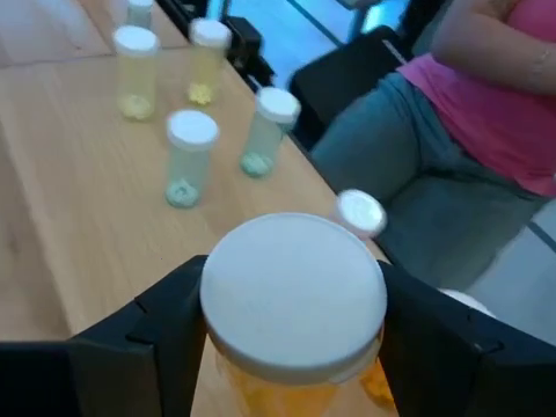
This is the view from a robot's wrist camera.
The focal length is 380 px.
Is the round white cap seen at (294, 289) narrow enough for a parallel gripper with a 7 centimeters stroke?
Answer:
yes
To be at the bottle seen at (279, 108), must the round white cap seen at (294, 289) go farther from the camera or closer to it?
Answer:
farther
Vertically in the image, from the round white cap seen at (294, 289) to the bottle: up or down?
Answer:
up
